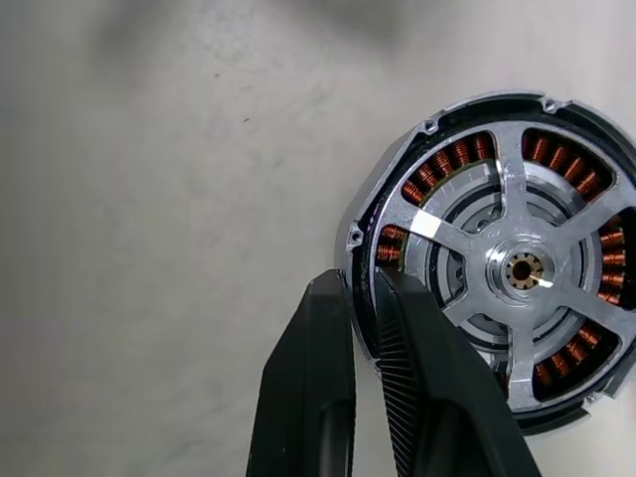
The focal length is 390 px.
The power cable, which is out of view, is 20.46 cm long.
Does the spoked rotor at <524, 268> or the spot at <370, 82> sit farther from the camera? Tell me briefly.
Farther: the spot at <370, 82>
From the camera's viewpoint, is the spot at <384, 37> closer in than the spot at <137, 177>? Yes or no?
no
How far into the scene is the spot at <212, 16>, counting from the camera? Round it. Tell me briefly.
Close to 12 centimeters.
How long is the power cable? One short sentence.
The power cable is 20.46 cm long.
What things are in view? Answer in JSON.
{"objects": ["motor with copper windings", "black gripper fingers", "pale grey surface"]}
Order the motor housing at <497, 264> and the spot at <517, 47> by distance to the camera: which is closest? Tell me briefly.
The motor housing at <497, 264>.
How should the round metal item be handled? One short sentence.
Grip it by its outer rim and keep the fingers away from the copper windings.
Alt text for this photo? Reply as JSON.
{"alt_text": "Black gripper fingers beside a round silver motor with copper windings on a pale surface"}
